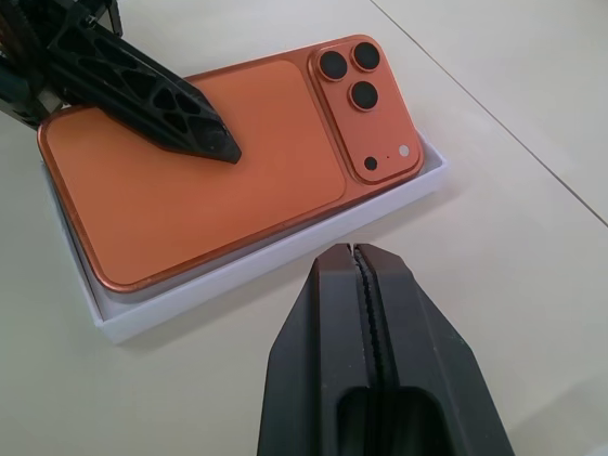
Question: Give an estimate of the distance between pixel (352, 186) and the white box at (254, 265).
Answer: approx. 5.8cm

Question: What distance separates the white box at (254, 265) from the camera?
Answer: approx. 18.4cm

Question: Find the distance between pixel (14, 64) and the camera.
Answer: approx. 14.5cm

Question: Calculate the distance from pixel (94, 178) to pixel (356, 148).
Answer: approx. 11.1cm

